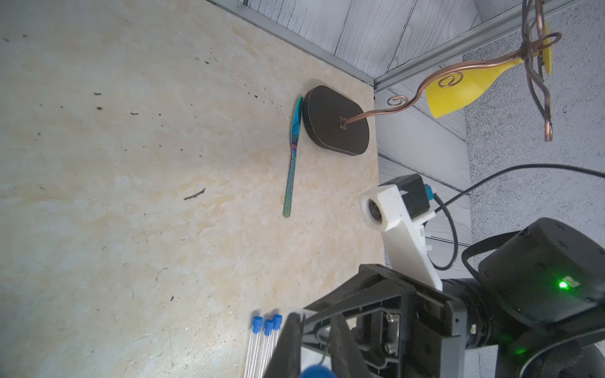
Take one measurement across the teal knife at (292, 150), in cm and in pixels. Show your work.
Physical size: about 21.9 cm
Opposite edges: (285, 217), (299, 98)
Size in the image = sqrt((299 - 285)^2 + (217 - 98)^2) = 120 px
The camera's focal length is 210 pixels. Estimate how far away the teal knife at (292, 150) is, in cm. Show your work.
Depth = focal length * physical size / size in the image = 210 * 21.9 / 120 = 38.3 cm
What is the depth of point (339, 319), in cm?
8.8
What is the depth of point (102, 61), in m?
0.223
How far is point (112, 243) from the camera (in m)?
0.225
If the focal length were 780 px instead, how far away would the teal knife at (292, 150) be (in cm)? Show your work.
Depth = focal length * physical size / size in the image = 780 * 21.9 / 120 = 142.3 cm
